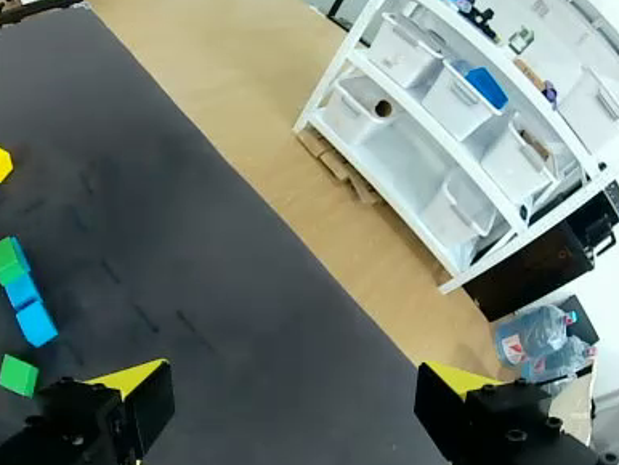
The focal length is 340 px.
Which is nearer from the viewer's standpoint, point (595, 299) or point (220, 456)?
point (220, 456)

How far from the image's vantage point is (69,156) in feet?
1.17

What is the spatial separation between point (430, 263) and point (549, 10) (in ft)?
4.63

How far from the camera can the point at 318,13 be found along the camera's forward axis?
2864mm

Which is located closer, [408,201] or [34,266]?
[34,266]

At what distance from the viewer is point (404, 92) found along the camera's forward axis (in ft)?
4.15

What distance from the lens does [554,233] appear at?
3.965 feet

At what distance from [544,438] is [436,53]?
4.473 feet

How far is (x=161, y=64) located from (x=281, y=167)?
3.125ft

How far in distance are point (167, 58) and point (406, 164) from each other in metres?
1.47

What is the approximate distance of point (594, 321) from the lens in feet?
4.66

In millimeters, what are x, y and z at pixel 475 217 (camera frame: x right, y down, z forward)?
(732, -73, 1374)

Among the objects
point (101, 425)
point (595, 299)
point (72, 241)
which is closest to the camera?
point (101, 425)

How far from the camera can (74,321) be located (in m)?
0.27

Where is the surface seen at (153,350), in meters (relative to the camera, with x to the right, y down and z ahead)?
(-0.155, 0.116, 0.296)

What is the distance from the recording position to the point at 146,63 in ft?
5.16

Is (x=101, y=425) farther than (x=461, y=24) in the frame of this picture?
No

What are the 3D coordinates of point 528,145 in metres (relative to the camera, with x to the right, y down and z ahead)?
(0.807, -0.332, 1.037)

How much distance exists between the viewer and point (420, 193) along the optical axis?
1.62 m

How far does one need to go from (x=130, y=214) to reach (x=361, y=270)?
3.806ft

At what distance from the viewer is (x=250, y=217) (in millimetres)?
431

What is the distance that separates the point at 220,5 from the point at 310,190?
1.95 meters

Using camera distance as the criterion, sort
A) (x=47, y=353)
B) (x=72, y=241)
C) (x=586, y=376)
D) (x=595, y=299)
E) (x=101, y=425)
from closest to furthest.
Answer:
1. (x=101, y=425)
2. (x=47, y=353)
3. (x=72, y=241)
4. (x=586, y=376)
5. (x=595, y=299)
